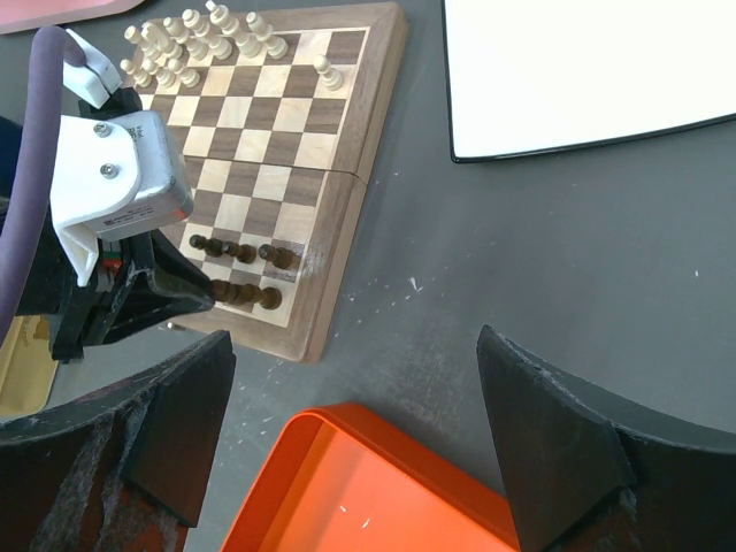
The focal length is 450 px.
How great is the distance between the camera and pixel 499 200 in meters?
0.311

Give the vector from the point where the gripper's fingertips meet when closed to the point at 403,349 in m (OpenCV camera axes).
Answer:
(0.028, 0.029, 0.169)

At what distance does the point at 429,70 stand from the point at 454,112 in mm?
59

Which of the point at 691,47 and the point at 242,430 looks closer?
the point at 691,47

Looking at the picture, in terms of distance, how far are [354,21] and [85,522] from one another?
1.245ft

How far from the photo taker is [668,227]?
268 mm

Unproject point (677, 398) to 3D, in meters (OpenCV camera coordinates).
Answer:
(0.175, 0.067, 0.251)

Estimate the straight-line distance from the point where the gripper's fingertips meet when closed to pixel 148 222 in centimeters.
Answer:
10.4

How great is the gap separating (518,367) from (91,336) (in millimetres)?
240

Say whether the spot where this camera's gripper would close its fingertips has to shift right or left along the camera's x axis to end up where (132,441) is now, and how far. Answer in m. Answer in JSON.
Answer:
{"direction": "left", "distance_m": 0.040}

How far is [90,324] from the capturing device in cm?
24.3

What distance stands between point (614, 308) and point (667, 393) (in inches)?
2.15

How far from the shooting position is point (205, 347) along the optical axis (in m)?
0.124

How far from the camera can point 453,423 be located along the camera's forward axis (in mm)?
296

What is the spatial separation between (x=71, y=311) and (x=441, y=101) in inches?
11.00

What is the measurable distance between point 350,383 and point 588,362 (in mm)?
159

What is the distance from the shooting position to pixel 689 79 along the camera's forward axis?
26.7 centimetres

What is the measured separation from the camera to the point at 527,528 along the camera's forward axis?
0.351 ft

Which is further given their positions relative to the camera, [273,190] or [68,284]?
[273,190]

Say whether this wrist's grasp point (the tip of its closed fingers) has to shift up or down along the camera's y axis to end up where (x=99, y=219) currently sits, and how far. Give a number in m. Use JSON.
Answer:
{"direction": "up", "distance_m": 0.044}

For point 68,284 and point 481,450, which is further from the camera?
point 481,450

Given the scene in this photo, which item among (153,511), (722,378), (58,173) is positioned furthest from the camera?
(722,378)

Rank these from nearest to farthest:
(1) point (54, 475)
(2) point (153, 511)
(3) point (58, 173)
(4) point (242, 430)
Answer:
(1) point (54, 475) → (2) point (153, 511) → (3) point (58, 173) → (4) point (242, 430)

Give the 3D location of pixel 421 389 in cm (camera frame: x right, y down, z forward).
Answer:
(3.7, 7.5, 30.8)

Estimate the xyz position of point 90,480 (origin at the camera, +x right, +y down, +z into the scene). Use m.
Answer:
(-0.044, 0.032, 0.070)

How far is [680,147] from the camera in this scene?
0.897 feet

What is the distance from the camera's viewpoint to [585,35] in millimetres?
296
